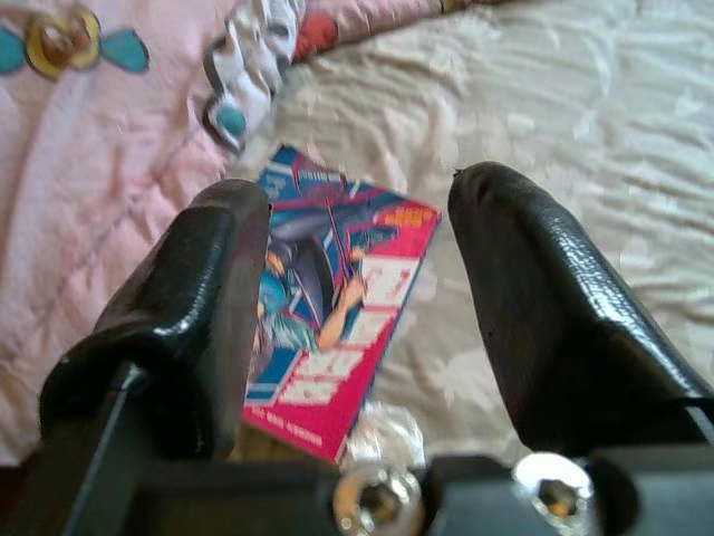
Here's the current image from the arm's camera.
As far as I can tell, the spot at pixel (676, 295) is 33.9 cm from the camera.
As far as I can tell, the spot at pixel (485, 424) is 29.0 cm from the camera.
As far as I can tell, the spot at pixel (73, 210) is 33.3 cm from the camera.
As far as I can tell, the spot at pixel (402, 377) is 30.3 cm from the camera.
As far as I can tell, the spot at pixel (22, 362) is 29.5 cm from the camera.
As far as I can tell, the spot at pixel (281, 365) is 29.5 cm from the camera.
From the lens, the spot at pixel (497, 352) is about 8.0 cm away.
